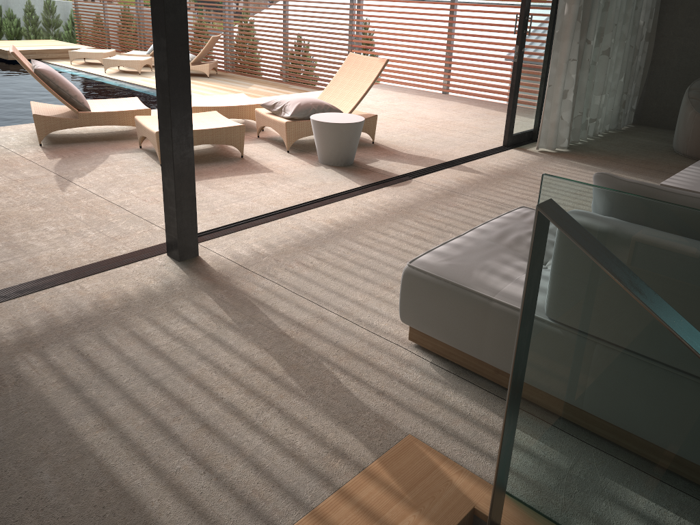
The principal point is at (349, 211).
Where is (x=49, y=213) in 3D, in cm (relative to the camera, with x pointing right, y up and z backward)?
(-192, -1, -386)

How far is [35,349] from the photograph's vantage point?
240 cm

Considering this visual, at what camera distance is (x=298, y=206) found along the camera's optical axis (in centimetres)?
412

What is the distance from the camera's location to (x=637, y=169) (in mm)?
5453

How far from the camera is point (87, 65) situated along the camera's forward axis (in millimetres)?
13335

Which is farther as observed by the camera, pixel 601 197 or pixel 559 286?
pixel 559 286

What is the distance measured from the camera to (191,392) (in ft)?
7.16

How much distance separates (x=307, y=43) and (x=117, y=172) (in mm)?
8554

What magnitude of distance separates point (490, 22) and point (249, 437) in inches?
654

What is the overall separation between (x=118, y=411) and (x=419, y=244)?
6.55 ft

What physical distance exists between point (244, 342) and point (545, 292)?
4.52ft

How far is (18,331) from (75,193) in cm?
195

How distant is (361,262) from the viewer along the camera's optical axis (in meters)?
3.31

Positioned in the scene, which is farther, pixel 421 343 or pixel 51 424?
pixel 421 343

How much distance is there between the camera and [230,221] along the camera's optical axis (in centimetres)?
387

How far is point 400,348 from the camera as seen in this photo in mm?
2512

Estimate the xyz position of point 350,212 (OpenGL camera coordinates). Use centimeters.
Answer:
(0, 0, -407)

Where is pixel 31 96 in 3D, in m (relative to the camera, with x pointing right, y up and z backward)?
(-4.99, 1.80, -9.47)

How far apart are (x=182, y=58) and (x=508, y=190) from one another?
276 centimetres

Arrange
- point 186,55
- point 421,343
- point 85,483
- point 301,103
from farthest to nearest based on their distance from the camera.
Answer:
point 301,103 > point 186,55 > point 421,343 > point 85,483

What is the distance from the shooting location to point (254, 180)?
4720 mm

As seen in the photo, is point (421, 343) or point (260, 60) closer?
point (421, 343)

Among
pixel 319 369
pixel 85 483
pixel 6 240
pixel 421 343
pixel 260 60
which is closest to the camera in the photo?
pixel 85 483
